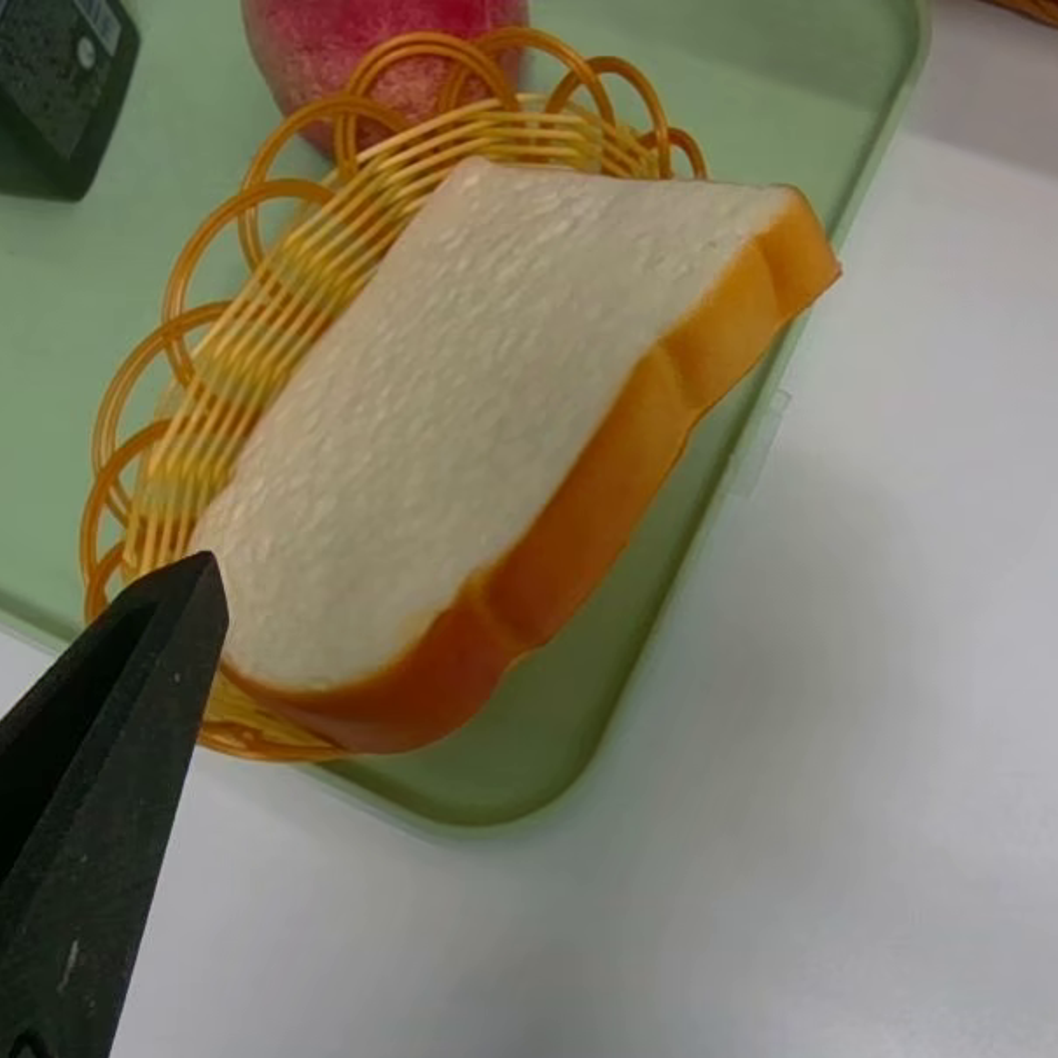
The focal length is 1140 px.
The bread slice near (581, 299) measures 12.9 cm across.
The estimated depth of the bread slice near (581, 299) from the camera is 22.1 cm.
